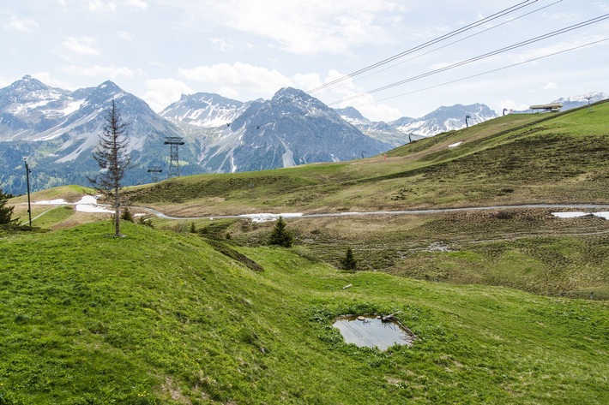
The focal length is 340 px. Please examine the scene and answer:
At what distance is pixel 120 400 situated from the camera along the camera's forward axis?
12773 millimetres

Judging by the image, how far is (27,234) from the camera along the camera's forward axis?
110 feet

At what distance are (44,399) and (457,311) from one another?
32074mm

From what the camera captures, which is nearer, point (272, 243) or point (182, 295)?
point (182, 295)

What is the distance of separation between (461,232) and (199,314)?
64326 mm

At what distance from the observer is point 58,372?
42.7ft

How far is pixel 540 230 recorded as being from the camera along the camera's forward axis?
65.0 metres

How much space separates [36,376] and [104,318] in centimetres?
446

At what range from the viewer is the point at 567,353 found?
27438mm

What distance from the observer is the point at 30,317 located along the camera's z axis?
51.6ft

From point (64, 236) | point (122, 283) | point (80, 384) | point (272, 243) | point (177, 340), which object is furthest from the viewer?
point (272, 243)

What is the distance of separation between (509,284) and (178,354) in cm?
4763

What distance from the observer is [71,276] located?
20391 mm

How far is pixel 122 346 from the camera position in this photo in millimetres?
15438

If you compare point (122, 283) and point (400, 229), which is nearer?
point (122, 283)

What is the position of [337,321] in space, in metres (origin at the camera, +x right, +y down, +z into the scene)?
(2.86, 10.33, 29.09)

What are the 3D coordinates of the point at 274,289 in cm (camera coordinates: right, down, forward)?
(-288, 851, 3266)

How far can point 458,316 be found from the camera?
31.1 metres

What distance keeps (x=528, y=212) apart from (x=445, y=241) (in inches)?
865

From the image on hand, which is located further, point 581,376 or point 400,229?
point 400,229

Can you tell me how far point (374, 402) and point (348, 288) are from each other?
2005 centimetres

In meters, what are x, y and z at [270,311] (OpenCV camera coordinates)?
(-2.77, 8.90, 27.44)

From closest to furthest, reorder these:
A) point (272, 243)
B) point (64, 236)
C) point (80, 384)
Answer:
point (80, 384)
point (64, 236)
point (272, 243)
